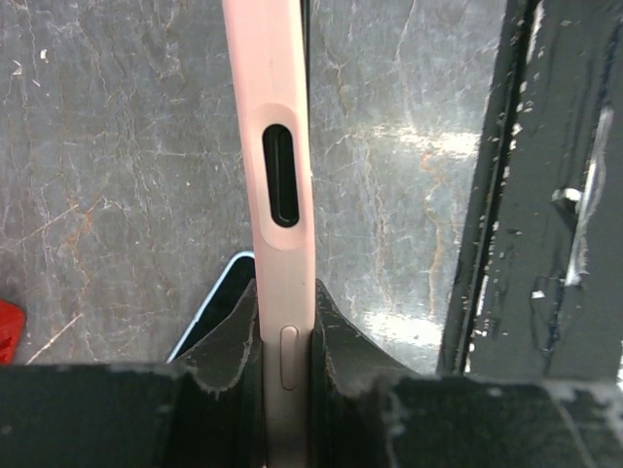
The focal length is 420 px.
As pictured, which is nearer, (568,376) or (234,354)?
(234,354)

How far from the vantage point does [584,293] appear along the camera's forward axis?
32.9cm

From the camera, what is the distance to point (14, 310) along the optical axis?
12.62 inches

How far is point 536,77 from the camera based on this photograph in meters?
0.323

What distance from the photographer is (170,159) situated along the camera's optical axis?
1.078 feet

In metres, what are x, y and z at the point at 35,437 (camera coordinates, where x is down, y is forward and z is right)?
(0.015, 0.030, -0.020)

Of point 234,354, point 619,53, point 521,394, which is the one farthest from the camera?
point 619,53

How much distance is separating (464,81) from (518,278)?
15.7 centimetres

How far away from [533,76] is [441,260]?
0.509 ft

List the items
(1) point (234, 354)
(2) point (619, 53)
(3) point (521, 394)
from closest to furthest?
(3) point (521, 394) → (1) point (234, 354) → (2) point (619, 53)

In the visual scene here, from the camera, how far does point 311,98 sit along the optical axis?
0.326m

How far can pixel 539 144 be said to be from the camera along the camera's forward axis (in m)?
0.325

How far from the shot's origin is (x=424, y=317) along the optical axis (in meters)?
0.334

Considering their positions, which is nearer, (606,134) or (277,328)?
(277,328)

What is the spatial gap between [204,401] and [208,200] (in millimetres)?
300

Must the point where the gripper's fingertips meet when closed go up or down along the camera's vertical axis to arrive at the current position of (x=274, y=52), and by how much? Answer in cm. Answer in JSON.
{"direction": "up", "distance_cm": 4.8}

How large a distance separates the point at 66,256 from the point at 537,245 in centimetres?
37.4

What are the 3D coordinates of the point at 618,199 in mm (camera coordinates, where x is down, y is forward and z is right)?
(-26, 325, 231)

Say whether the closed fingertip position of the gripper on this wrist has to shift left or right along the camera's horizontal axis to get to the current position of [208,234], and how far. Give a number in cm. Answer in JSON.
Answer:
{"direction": "left", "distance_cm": 7.4}

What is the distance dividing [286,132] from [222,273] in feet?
0.893

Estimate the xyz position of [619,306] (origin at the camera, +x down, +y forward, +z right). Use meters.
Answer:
(0.056, 0.329, 0.235)

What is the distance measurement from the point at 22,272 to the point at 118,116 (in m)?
0.151

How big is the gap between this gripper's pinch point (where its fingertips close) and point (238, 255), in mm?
178

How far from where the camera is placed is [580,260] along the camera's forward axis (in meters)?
0.326

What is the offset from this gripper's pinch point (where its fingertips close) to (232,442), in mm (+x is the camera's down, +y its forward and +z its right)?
(10, -92, -3)

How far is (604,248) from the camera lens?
0.326m
